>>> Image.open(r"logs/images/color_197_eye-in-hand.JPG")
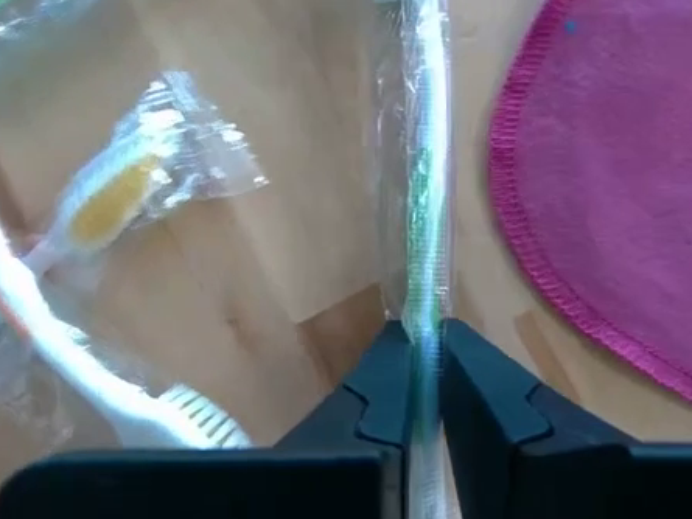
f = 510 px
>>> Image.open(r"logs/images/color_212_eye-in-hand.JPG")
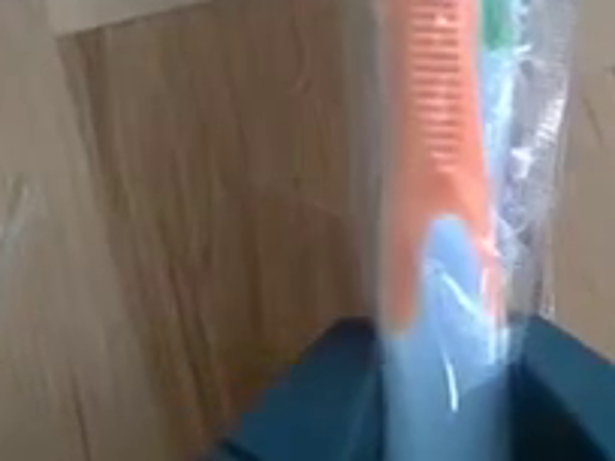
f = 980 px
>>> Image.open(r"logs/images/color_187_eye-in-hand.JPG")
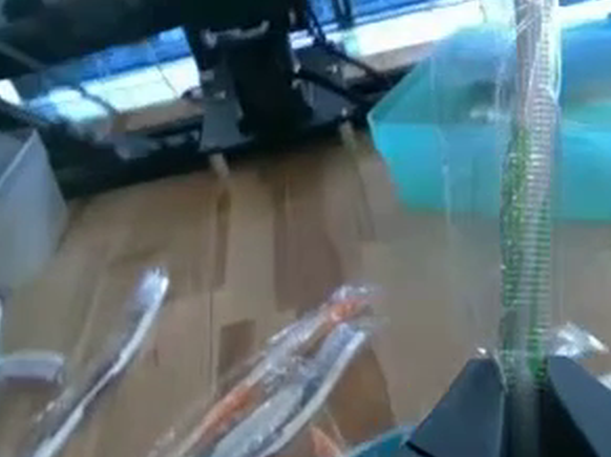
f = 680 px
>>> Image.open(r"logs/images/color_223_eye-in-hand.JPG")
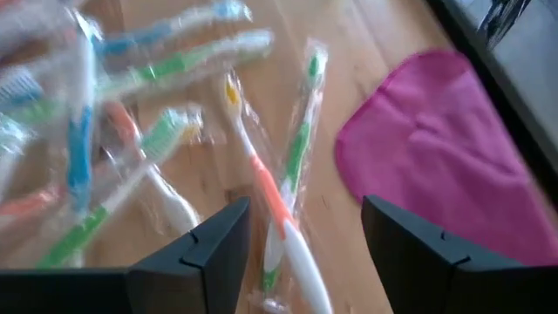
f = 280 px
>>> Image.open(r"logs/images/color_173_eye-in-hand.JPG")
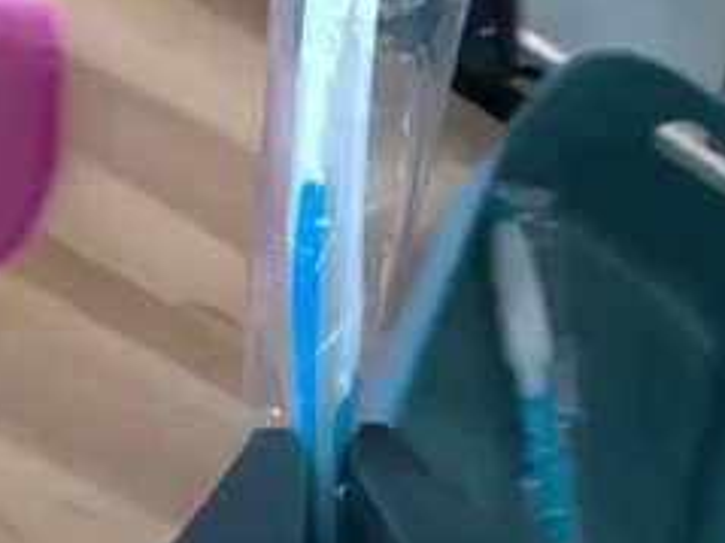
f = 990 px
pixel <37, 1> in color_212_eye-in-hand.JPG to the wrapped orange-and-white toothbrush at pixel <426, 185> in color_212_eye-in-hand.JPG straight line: 0.05 m
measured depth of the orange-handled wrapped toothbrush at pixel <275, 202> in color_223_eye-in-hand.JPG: 0.18 m
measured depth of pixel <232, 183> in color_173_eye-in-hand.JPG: 0.33 m
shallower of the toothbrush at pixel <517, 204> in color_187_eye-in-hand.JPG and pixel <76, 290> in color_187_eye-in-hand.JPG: the toothbrush at pixel <517, 204> in color_187_eye-in-hand.JPG
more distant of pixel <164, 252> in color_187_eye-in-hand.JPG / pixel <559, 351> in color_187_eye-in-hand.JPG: pixel <164, 252> in color_187_eye-in-hand.JPG
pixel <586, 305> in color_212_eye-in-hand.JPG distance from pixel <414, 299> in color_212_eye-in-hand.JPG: 0.03 m
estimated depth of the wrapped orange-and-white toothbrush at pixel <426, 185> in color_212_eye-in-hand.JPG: 0.10 m
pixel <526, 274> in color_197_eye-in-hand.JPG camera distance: 0.11 m
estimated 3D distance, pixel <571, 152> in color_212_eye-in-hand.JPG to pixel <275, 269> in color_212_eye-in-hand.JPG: 0.04 m
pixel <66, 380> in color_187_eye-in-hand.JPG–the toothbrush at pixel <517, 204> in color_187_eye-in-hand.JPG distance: 0.36 m
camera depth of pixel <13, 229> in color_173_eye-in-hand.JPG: 0.29 m
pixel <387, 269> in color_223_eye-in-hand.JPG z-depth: 0.09 m
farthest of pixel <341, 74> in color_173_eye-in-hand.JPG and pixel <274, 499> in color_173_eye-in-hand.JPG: pixel <341, 74> in color_173_eye-in-hand.JPG
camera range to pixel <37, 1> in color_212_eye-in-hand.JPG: 0.12 m
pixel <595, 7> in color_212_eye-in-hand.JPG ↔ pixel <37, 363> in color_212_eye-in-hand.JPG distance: 0.08 m
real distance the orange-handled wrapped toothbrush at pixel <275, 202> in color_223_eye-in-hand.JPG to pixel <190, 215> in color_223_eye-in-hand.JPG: 0.05 m
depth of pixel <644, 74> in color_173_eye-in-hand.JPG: 0.31 m
